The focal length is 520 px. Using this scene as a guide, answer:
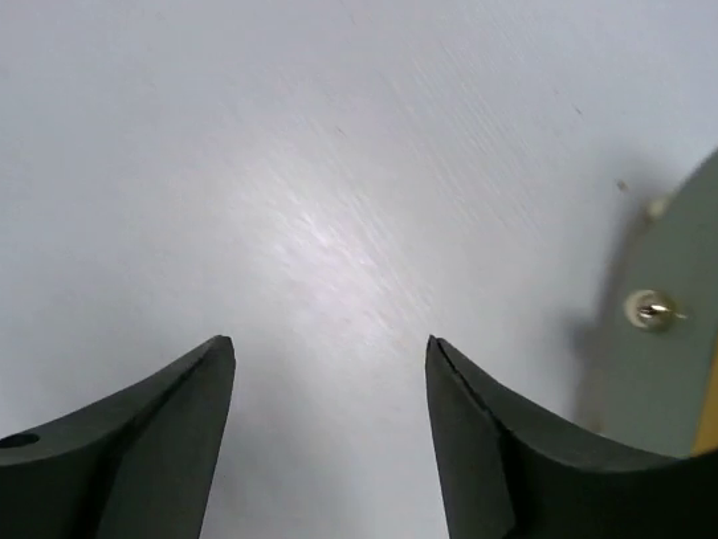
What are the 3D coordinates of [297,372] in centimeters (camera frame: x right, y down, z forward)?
(-3.5, 5.8, 29.0)

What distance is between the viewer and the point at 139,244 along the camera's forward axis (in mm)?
282

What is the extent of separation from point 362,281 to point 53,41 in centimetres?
21.6

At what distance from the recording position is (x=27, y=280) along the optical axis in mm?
270

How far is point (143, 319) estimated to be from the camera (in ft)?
0.913

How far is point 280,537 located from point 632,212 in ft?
0.965

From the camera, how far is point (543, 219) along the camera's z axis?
327 mm

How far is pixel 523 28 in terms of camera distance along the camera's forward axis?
338 mm

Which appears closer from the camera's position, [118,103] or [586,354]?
[118,103]

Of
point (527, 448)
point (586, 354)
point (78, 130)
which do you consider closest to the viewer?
point (527, 448)

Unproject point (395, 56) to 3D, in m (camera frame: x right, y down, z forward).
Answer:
(0.022, -0.129, 0.320)

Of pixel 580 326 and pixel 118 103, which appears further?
pixel 580 326

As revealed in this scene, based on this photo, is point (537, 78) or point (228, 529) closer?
point (228, 529)

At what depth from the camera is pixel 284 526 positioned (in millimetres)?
280

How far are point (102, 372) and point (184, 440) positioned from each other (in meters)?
0.193

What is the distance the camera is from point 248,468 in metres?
0.280

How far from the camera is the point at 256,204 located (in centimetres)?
29.6

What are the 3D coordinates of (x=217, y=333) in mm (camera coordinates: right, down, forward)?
(-78, 35, 284)

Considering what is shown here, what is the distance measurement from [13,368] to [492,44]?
335 mm

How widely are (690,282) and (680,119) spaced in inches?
6.16

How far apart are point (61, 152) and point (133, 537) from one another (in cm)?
25.7

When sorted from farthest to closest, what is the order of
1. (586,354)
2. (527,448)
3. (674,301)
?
(586,354)
(674,301)
(527,448)

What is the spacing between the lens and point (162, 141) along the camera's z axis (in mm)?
290
